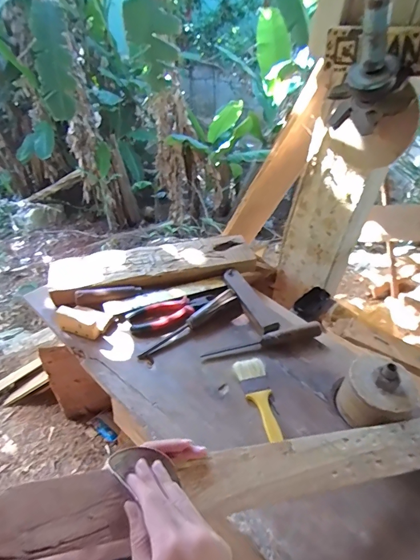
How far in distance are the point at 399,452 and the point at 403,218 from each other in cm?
175.3

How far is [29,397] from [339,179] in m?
1.49

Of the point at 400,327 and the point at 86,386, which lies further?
the point at 400,327

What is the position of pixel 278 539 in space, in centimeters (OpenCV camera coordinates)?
(8.5, 32.2, 42.8)

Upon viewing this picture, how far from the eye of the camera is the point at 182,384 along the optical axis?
0.58 metres

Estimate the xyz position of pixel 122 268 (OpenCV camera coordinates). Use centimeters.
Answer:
(-19.6, -2.6, 77.6)

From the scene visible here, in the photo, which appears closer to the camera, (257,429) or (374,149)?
(257,429)

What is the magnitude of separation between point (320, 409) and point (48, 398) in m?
1.32

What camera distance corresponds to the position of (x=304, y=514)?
0.45 metres

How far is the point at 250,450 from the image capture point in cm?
41.8

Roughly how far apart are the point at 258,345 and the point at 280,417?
143 millimetres

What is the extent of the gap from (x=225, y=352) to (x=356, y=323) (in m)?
0.35

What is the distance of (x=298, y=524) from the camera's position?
1.452 feet

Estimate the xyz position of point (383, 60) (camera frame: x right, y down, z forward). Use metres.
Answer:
(0.271, -0.344, 0.535)

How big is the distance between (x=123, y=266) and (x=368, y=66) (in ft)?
1.95

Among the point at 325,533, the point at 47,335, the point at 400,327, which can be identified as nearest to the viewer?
the point at 325,533

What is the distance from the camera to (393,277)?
2.26m

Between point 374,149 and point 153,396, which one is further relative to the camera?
point 374,149

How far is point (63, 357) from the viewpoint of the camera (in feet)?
3.65

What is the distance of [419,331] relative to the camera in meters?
1.90

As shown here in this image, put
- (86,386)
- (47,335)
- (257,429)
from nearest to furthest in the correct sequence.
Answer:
(257,429), (86,386), (47,335)

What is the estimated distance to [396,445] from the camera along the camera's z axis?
0.47 meters

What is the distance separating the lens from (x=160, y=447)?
0.39 meters
